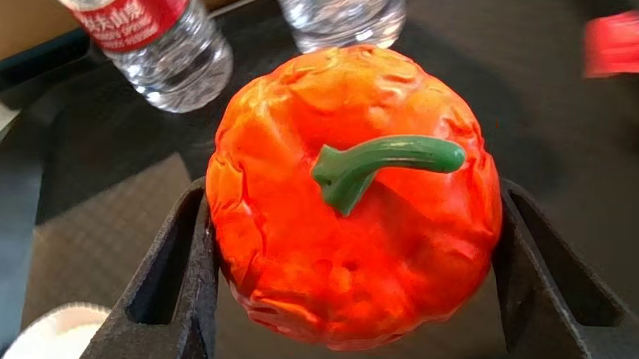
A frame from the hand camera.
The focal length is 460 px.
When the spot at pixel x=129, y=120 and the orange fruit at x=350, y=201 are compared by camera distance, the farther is the spot at pixel x=129, y=120.
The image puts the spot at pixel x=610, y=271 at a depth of 19 centimetres.
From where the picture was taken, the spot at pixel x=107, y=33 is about 25 centimetres away.
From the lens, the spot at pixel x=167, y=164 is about 29 centimetres away.
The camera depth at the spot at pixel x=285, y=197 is 9 centimetres.
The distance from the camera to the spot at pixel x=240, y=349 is 22 centimetres.
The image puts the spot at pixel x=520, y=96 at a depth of 24 centimetres.
